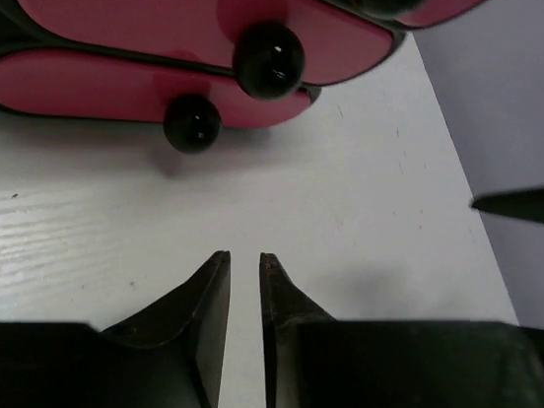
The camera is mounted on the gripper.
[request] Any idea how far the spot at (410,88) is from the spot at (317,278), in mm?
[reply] It's about 340 millimetres.
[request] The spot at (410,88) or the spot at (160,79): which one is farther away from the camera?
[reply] The spot at (410,88) is the farther one.
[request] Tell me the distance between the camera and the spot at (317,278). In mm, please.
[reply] I'd say 289 millimetres.
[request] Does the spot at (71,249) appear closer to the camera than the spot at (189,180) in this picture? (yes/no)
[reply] Yes.
